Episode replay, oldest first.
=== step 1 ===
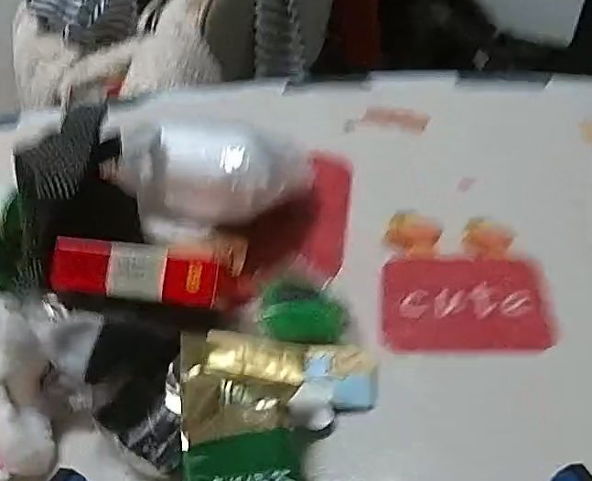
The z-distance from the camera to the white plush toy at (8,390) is 0.244 meters.
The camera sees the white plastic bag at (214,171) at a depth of 0.310 meters.
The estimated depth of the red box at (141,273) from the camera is 0.268 meters.
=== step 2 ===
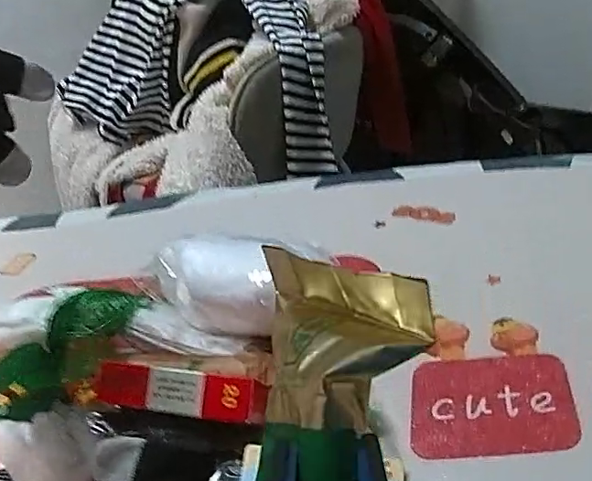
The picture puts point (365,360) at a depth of 0.118 meters.
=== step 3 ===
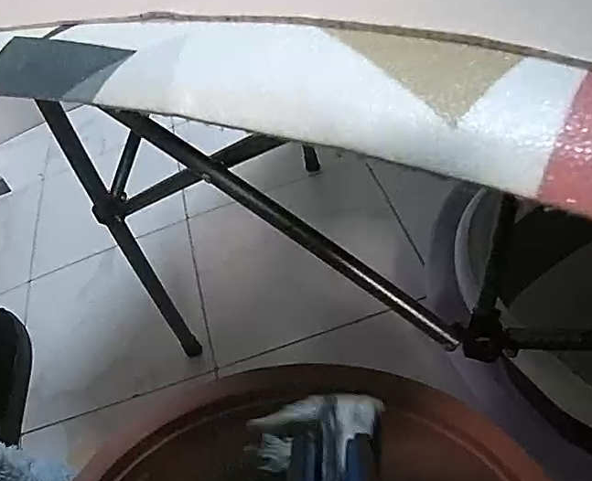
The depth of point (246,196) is 0.368 meters.
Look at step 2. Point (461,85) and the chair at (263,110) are 0.542 meters apart.
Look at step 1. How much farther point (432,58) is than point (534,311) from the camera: 0.849 meters.
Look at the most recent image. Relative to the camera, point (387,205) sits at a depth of 0.829 meters.
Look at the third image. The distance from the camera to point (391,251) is 0.765 meters.
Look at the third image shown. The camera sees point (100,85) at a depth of 0.201 meters.
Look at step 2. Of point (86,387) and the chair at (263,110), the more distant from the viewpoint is the chair at (263,110).
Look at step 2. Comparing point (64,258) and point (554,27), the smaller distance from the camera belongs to point (64,258).
